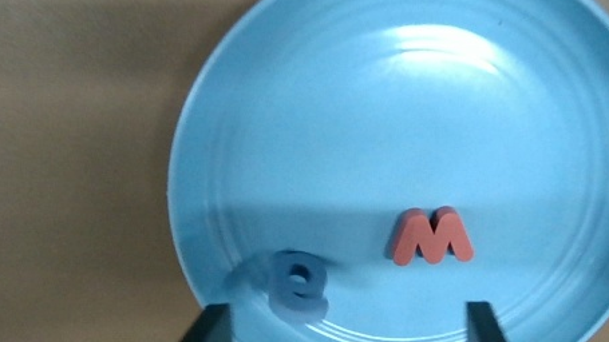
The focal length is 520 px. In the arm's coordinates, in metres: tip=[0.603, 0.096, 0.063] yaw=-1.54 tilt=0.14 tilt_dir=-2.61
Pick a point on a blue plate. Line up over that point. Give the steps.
Blue plate: at (426, 75)
Where the gripper would land: (346, 234)
Gap right in the image ≈ 0.034 m
Gap up in the image ≈ 0.069 m
Image right, in the arm's axes = (cos(yaw), sin(yaw)) = (cos(-1.54), sin(-1.54)) = (0.031, -1.000)
Image up, in the arm's axes = (-sin(yaw), cos(yaw)) = (1.000, 0.031)
Move = gap right · image right + gap up · image up = 0.034 · (0.031, -1.000) + 0.069 · (1.000, 0.031) = (0.070, -0.032) m
Goal = tip + move = (0.603, 0.096) + (0.070, -0.032) = (0.673, 0.064) m
Length of the move = √(0.070² + (-0.032)²) = 0.077 m
Lined up before moving (within 0.02 m)? 0.077 ≥ 0.02, so no
